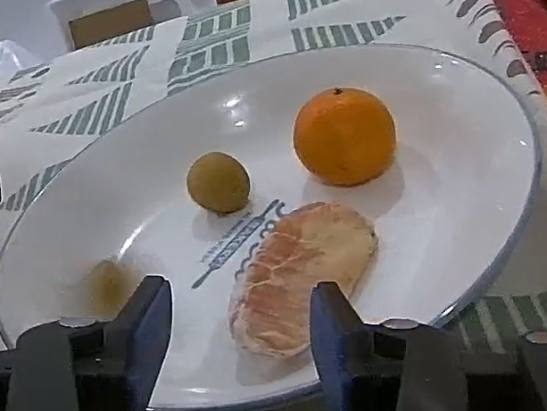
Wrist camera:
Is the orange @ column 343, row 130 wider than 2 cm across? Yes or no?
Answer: Yes.
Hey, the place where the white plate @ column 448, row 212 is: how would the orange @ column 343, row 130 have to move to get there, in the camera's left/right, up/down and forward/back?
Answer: Right: 3.1 cm, down: 2.8 cm, back: 3.8 cm.
